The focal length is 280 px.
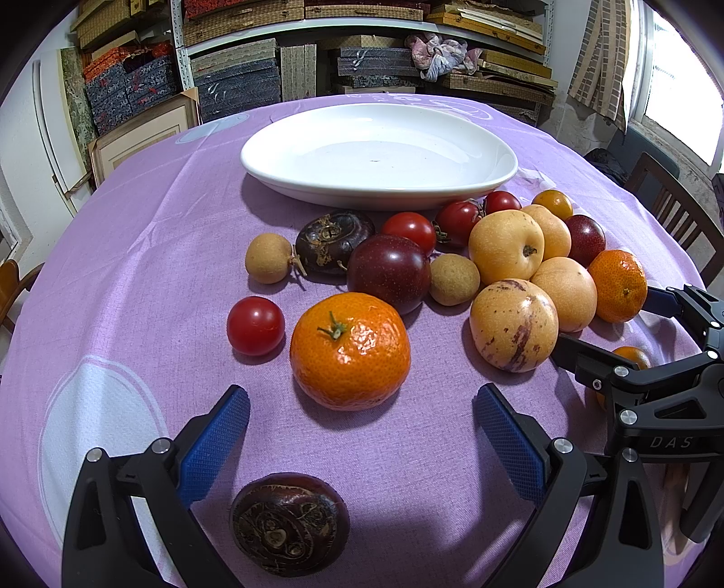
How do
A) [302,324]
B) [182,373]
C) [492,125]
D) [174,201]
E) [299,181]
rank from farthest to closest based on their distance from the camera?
1. [492,125]
2. [174,201]
3. [299,181]
4. [182,373]
5. [302,324]

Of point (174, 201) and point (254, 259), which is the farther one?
point (174, 201)

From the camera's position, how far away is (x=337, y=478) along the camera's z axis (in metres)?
0.095

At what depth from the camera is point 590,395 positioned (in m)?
0.109

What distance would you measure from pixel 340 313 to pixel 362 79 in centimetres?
136.0

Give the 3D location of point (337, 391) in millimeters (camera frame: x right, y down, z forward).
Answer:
(-9, 27, 88)

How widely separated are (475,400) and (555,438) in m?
0.052

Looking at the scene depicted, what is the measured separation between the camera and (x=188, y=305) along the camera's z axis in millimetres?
146

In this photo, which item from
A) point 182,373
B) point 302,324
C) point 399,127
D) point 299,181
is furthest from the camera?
point 399,127

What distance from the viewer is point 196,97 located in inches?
30.67

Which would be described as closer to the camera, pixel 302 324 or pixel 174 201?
pixel 302 324

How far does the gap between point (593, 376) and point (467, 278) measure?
0.260 ft

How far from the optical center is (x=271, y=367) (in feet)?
0.407

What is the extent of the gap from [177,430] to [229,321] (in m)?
0.061

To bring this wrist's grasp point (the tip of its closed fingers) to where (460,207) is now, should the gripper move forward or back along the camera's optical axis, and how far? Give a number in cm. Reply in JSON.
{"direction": "forward", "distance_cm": 2.1}

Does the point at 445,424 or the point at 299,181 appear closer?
the point at 445,424

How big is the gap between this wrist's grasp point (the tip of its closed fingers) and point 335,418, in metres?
0.026

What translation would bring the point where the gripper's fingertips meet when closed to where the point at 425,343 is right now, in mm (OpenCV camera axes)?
(30, -17, 2)

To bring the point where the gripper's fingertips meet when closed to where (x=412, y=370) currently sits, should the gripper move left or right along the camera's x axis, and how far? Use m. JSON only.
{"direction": "right", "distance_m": 0.022}

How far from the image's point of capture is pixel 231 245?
17.8cm

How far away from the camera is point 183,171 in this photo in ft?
0.914

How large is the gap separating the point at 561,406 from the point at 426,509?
8.3 centimetres

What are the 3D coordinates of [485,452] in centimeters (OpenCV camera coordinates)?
(5.2, 6.2, 9.9)

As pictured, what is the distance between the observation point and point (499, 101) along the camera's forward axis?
3.427ft

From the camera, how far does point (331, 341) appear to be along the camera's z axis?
0.089m

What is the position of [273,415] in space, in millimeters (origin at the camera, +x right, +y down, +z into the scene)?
(-39, 46, 110)

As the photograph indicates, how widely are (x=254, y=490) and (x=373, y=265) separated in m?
0.099
